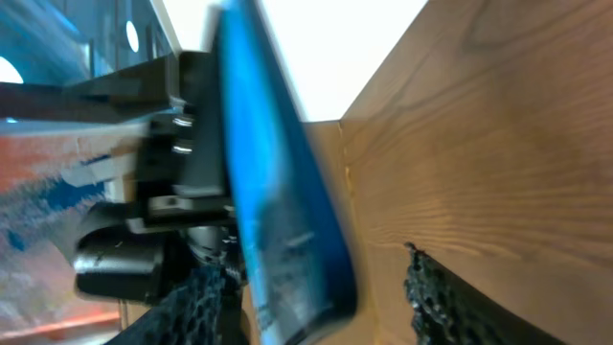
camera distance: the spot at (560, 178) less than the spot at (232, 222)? No.
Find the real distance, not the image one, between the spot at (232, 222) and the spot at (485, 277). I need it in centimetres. 35.8 cm.
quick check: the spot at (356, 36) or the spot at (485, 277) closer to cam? The spot at (485, 277).
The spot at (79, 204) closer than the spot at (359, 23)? No.
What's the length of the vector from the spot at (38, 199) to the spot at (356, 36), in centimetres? 80.5 cm.
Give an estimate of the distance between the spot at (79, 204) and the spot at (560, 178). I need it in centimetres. 91.0 cm.
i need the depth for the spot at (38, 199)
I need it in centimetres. 73.3 cm.
